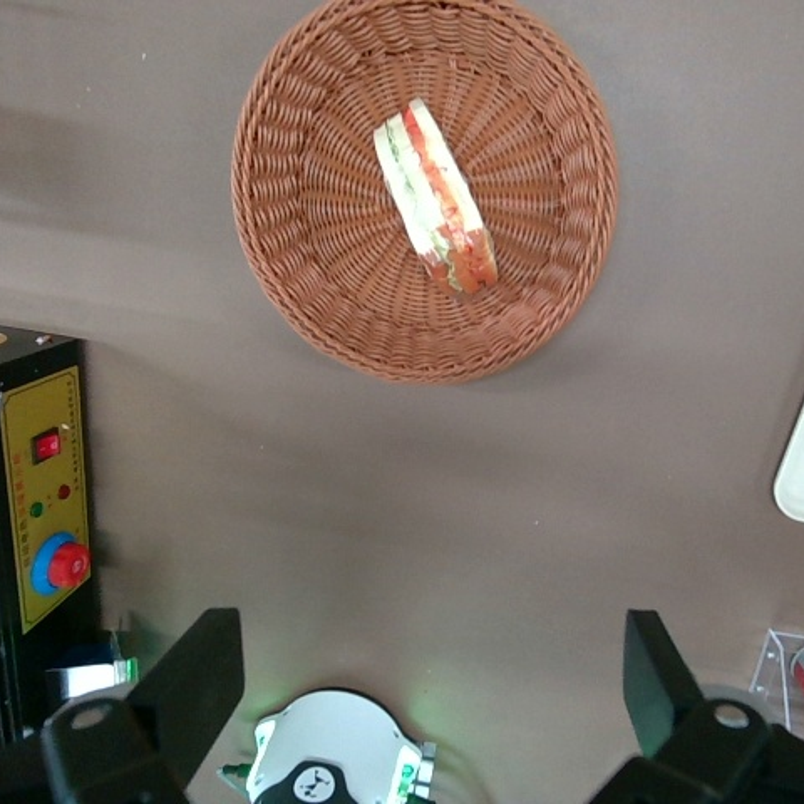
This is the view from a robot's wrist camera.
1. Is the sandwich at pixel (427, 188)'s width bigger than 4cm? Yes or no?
yes
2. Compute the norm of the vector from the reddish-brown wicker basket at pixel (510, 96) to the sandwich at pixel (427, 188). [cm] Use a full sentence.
Going straight from the reddish-brown wicker basket at pixel (510, 96) to the sandwich at pixel (427, 188) covers 11.7cm.
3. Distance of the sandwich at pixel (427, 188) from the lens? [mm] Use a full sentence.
The distance between the lens and the sandwich at pixel (427, 188) is 454mm.
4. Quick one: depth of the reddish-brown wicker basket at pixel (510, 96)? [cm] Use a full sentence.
The distance between the lens and the reddish-brown wicker basket at pixel (510, 96) is 50.3cm.
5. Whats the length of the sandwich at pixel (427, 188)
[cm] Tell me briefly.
At its longest, the sandwich at pixel (427, 188) measures roughly 15.0cm.
